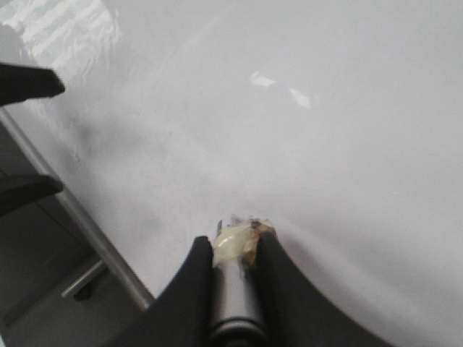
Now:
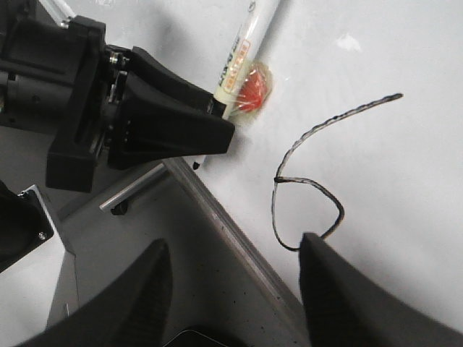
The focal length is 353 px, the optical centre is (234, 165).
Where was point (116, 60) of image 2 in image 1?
moved
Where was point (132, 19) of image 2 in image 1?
[66, 124]
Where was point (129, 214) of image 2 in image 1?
[94, 298]
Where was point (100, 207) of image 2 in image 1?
[62, 295]
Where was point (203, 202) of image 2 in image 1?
[135, 291]
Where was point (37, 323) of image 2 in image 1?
out of view
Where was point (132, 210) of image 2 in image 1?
[96, 293]
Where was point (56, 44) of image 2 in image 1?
moved
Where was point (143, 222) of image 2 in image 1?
[108, 305]
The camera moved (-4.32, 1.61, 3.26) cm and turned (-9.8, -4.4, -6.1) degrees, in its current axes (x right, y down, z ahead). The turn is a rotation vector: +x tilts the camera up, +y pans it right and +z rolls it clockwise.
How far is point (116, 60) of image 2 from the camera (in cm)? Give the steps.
Match in image 1: it moved, so can't triangulate
Depth ≈ 21.5 cm
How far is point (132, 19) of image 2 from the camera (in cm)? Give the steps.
Match in image 1: (66, 124)
Lens distortion: small
Without the rotation = (66, 124) rotated by (9.8, 4.4, 6.1) degrees = (101, 47)
Shift in x = 101 − 132 = -31 px
Pixels from centre = 101 − 234 = -133 px
Depth = (focal length × move right − pixels from centre × move ahead) / shift = (353 × (-4.32) − (-133) × 3.26) / (-31) = (-1524.96 − (-433.58)) / (-31) = -1091.38 / (-31) = 35.2 cm
